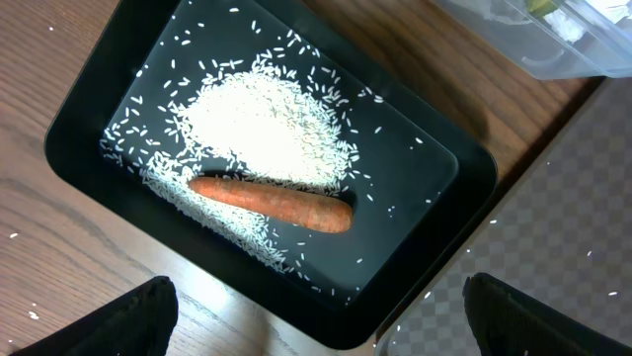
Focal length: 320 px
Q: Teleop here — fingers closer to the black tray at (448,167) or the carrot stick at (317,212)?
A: The carrot stick.
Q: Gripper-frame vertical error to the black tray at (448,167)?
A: 1.3 inches down.
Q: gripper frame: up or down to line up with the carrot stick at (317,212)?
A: Down.
